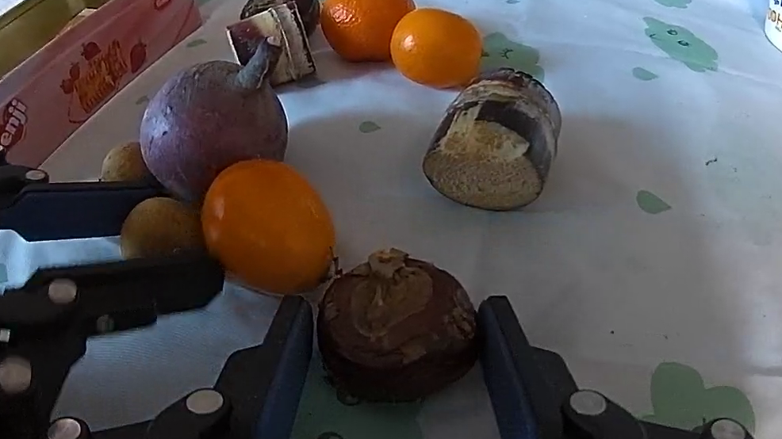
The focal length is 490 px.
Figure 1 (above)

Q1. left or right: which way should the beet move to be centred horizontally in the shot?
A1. right

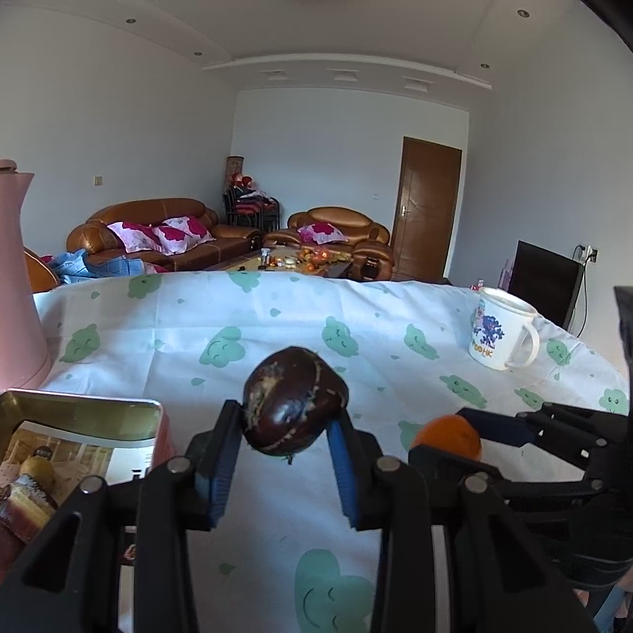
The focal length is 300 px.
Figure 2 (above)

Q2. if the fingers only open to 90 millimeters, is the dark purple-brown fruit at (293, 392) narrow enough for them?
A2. Yes.

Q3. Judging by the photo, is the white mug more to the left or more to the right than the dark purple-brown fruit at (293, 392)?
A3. right

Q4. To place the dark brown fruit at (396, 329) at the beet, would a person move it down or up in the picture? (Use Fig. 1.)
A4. up

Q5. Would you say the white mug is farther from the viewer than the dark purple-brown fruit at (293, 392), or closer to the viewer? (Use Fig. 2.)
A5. farther

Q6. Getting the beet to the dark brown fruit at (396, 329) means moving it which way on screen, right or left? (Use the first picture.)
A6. right

